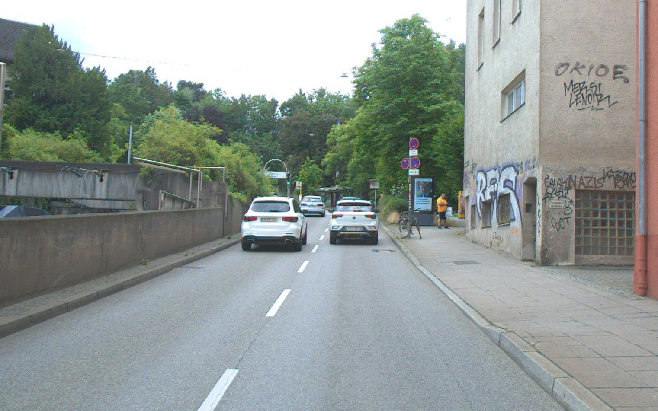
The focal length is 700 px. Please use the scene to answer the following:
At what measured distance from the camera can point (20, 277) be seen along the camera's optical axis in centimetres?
941

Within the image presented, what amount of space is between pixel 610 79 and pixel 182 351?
12.6 m

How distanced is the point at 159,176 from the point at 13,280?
16409mm

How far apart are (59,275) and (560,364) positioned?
7.60 metres

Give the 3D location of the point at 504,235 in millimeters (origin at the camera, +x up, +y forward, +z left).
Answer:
(-799, 19310, -4897)

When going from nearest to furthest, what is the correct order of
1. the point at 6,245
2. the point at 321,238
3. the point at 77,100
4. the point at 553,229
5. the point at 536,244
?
the point at 6,245, the point at 553,229, the point at 536,244, the point at 321,238, the point at 77,100

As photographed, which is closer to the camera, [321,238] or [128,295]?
[128,295]

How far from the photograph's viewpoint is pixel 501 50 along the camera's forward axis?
20.2 meters

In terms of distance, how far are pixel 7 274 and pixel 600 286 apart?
8.89 metres

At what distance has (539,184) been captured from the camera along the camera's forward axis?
15881 millimetres

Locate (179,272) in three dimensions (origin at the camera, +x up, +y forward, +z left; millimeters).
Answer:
(-1377, 15124, 3181)

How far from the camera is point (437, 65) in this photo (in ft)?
132

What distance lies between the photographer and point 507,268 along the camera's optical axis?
49.6 ft

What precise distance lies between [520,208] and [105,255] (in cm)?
1024

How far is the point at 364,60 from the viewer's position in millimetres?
46650

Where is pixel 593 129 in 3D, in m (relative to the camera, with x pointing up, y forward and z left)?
(1.69, 15.92, -6.14)

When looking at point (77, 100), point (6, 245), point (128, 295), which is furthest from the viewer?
point (77, 100)

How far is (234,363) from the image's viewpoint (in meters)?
6.80

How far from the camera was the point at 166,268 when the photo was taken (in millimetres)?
14883

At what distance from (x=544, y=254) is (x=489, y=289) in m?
4.14

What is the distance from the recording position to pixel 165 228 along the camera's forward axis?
16.7 meters

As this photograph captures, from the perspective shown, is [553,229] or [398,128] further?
[398,128]
